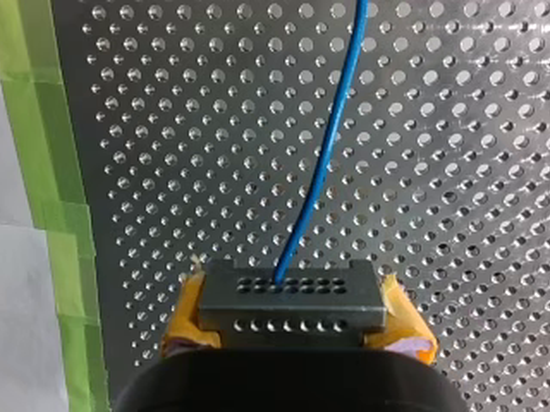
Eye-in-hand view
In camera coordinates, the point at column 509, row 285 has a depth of 374 millimetres.
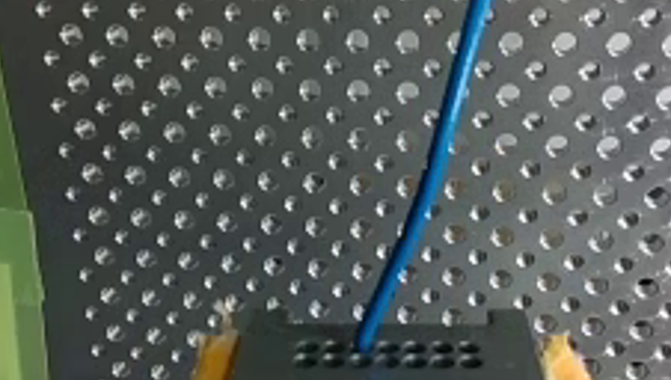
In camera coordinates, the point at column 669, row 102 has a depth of 340 millimetres.
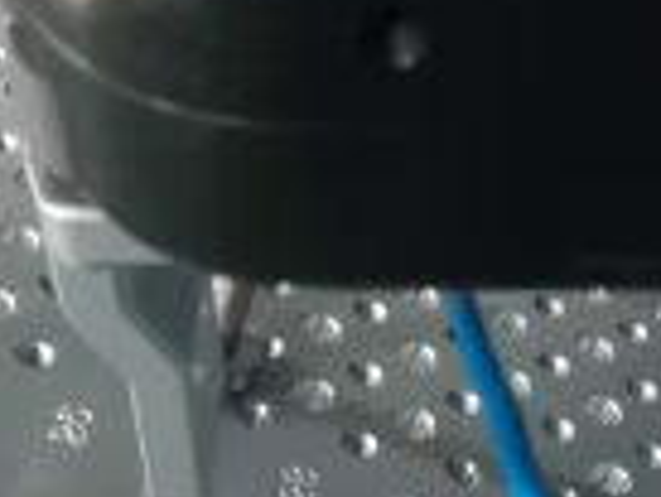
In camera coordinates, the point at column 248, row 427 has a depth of 258 millimetres.
